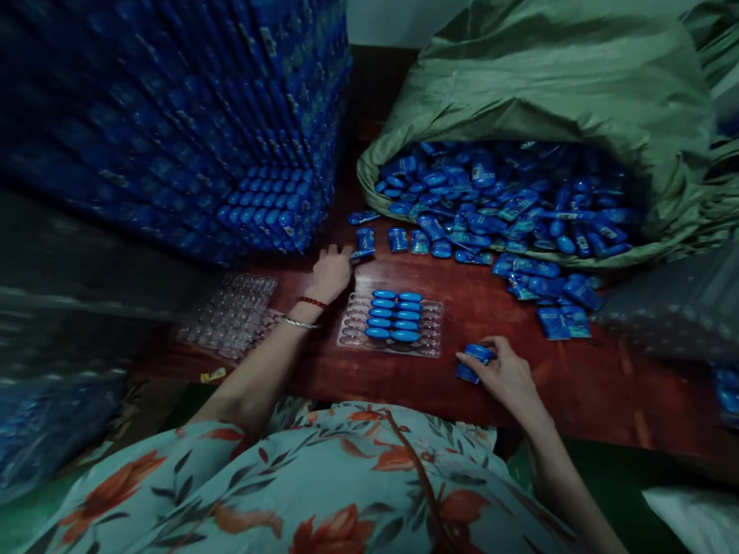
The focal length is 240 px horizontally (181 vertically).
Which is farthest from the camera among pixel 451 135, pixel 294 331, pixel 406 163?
pixel 406 163

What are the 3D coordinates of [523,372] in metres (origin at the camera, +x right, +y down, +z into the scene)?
(0.199, 0.163, 0.310)

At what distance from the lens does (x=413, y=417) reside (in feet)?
0.998

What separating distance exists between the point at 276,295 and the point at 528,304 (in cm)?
46.3

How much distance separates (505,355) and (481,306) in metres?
0.127

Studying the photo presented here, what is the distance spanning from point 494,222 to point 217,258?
49.6 centimetres

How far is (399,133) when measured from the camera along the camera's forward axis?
1.272ft

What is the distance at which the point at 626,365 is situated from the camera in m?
0.383

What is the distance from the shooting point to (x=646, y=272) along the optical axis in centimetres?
39.6

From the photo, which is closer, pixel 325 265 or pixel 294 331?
pixel 294 331

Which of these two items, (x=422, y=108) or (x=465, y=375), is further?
(x=422, y=108)

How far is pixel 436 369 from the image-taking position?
1.269 ft

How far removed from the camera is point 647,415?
34.9 centimetres

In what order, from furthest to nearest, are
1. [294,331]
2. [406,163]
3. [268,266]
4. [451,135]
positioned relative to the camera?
[268,266] → [406,163] → [451,135] → [294,331]

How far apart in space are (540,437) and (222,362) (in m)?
0.447

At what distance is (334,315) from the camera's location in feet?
1.435

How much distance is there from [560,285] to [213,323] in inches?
23.28

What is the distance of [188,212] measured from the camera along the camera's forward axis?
13.53 inches

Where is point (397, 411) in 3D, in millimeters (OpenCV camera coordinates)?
(37, 236, 321)

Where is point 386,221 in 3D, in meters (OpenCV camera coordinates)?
(0.038, -0.161, 0.523)

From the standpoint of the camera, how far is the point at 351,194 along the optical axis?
0.646 meters

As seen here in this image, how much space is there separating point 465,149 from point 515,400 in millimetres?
519

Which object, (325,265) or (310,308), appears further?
(325,265)
